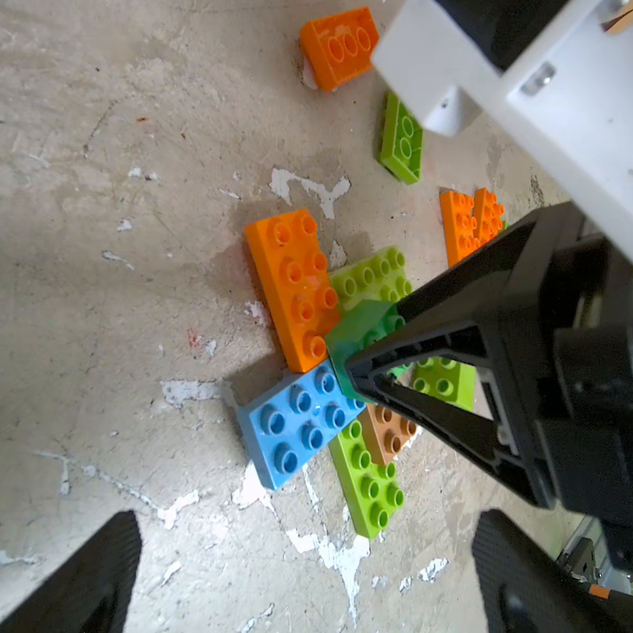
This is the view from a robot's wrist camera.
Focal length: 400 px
In the real world, how wide is the blue brick at pixel (292,421) (centimeters)? Number only. Answer: 3.3
Estimate the actual length of the orange brick at pixel (284,237). Report lengths in centimeters. Number only. Answer: 6.2
Please, the length of the blue brick at pixel (292,421) (centimeters)? Number only. Answer: 4.7
Measure how far the blue brick at pixel (292,421) and the orange brick at pixel (284,237) are from each other. Report lengths in centimeters. Number only. Answer: 7.3
